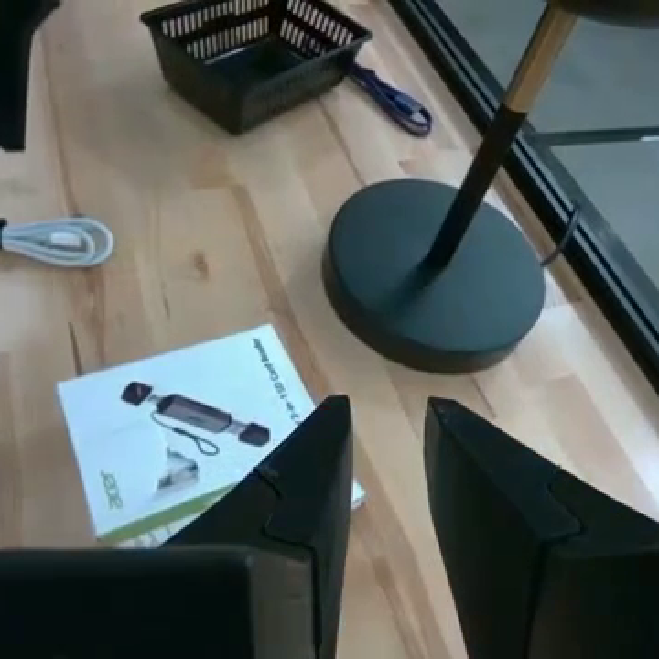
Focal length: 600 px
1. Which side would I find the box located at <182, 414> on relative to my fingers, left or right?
Left
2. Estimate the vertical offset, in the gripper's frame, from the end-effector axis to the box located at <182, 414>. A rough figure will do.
Down: 9 cm
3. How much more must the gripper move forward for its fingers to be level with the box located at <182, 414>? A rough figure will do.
About 16 cm
